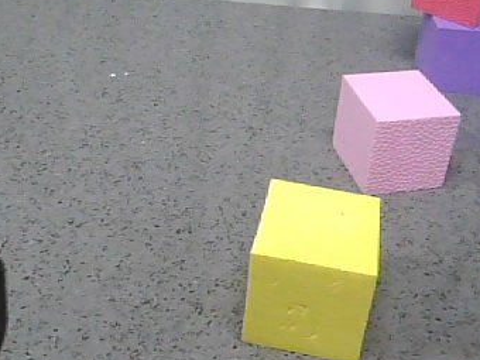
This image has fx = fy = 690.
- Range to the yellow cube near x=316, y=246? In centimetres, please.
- Roughly 33.1 centimetres from the viewpoint.
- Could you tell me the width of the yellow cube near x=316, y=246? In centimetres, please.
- Just about 5.9 centimetres.
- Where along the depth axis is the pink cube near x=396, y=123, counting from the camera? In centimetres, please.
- Maybe 44.2 centimetres.
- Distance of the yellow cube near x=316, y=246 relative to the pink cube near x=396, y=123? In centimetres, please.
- Looks like 13.8 centimetres.
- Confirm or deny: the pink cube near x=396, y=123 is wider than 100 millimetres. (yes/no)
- no
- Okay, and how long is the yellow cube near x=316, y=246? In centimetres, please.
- Estimated 8.3 centimetres.
